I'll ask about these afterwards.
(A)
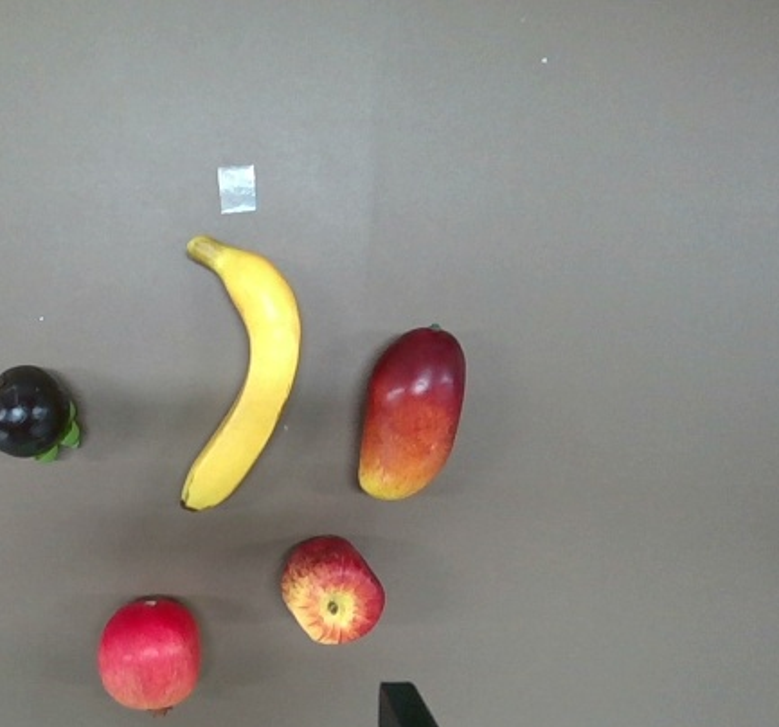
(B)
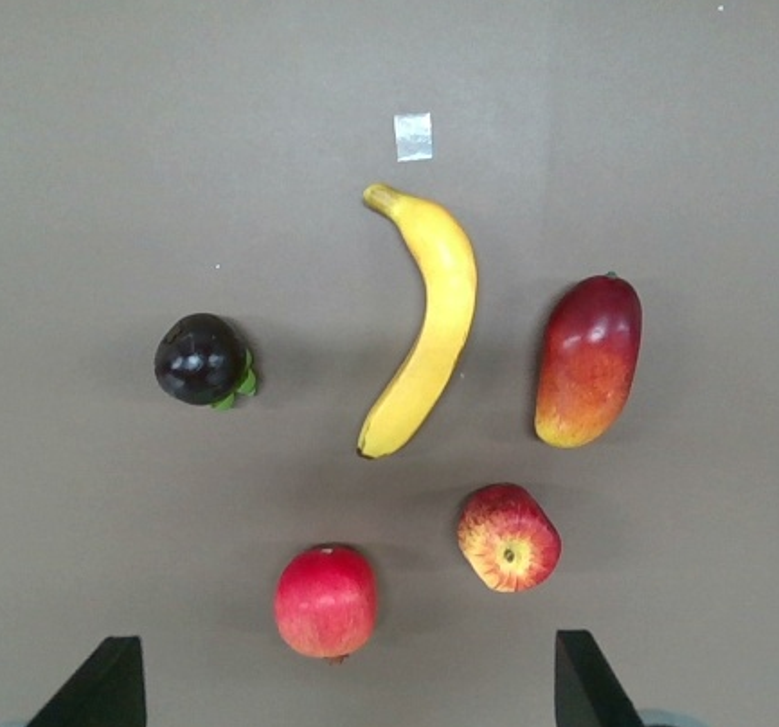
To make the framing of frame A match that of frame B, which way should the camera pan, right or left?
left
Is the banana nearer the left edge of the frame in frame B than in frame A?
no
